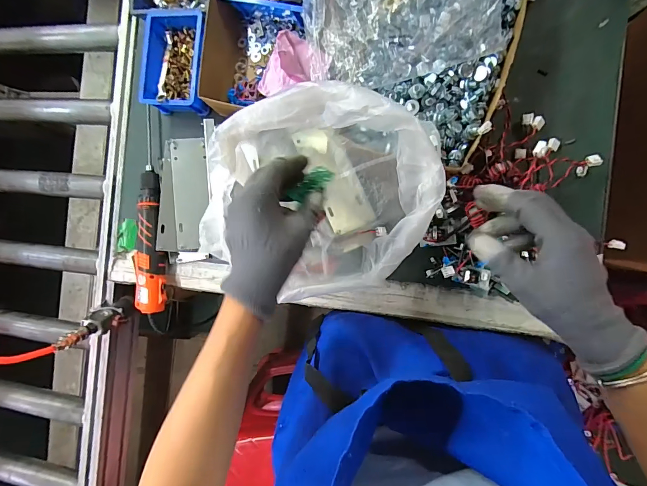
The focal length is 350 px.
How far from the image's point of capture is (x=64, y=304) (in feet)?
3.061

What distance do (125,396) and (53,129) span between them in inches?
56.78

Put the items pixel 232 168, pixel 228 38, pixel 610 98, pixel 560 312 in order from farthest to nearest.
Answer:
pixel 228 38 → pixel 610 98 → pixel 232 168 → pixel 560 312

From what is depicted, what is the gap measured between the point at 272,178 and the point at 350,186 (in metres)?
0.205

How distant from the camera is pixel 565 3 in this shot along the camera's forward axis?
48.2 centimetres

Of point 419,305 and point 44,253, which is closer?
point 419,305

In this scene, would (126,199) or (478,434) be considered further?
(126,199)

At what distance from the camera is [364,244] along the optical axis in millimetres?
524

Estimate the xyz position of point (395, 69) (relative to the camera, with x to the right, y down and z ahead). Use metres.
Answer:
(0.096, -0.231, 0.468)

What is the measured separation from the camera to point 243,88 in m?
0.551

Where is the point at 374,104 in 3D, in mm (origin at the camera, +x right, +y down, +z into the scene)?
(54, -144, 368)

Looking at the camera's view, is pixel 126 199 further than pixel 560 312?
Yes

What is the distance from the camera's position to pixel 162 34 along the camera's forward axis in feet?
1.883

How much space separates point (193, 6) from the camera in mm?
573

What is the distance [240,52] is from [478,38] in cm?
36.3

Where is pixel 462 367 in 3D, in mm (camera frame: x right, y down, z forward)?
(146, 131, 369)

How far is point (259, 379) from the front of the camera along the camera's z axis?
108.1 cm

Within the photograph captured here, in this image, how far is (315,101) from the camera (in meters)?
0.386

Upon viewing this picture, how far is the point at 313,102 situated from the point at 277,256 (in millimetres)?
189

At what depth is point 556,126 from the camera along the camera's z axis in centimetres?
48.8

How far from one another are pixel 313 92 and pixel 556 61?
362mm

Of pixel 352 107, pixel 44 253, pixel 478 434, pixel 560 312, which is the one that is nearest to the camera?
pixel 478 434

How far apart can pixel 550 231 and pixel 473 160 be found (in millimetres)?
218
